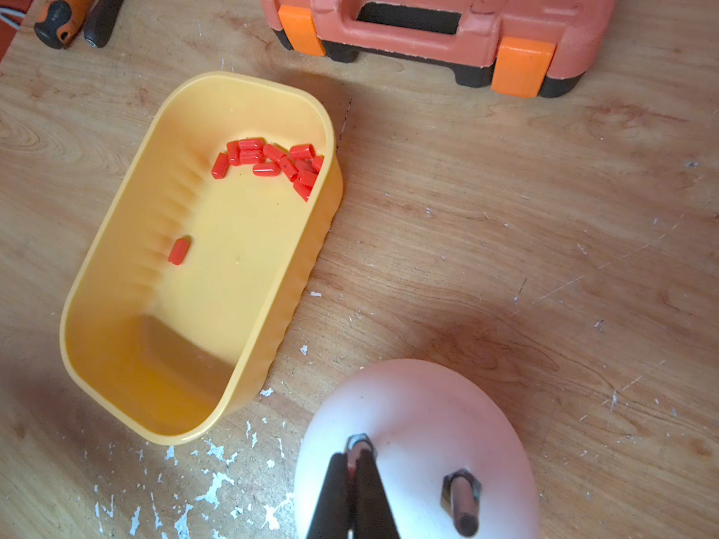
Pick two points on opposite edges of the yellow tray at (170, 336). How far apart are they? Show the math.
True span: about 24.7 cm
Edge pixels: (128, 425), (277, 84)
Span in pixels = sqrt((277 - 128)^2 + (425 - 84)^2) = 372 px
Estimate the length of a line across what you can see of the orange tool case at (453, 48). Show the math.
True span: about 25.2 cm
Edge pixels: (287, 48), (598, 48)
Span in pixels = 598 - 287 = 311 px
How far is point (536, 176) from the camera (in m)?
0.246
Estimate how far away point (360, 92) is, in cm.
30.0
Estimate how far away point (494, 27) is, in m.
0.215
